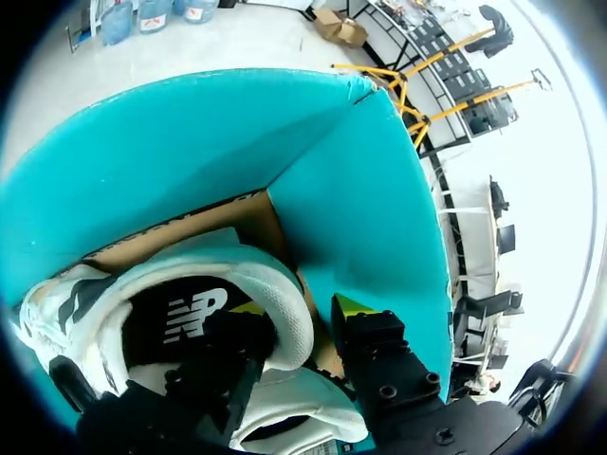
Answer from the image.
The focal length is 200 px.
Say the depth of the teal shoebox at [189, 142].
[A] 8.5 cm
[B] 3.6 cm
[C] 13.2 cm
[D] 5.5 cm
[D]

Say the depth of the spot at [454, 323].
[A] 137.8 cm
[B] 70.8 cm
[A]

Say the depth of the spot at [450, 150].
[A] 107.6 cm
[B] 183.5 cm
[B]

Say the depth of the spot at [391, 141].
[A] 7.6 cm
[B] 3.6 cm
[A]

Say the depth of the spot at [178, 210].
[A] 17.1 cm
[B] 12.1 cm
[B]

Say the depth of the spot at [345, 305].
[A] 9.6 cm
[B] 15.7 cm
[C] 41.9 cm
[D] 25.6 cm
[A]

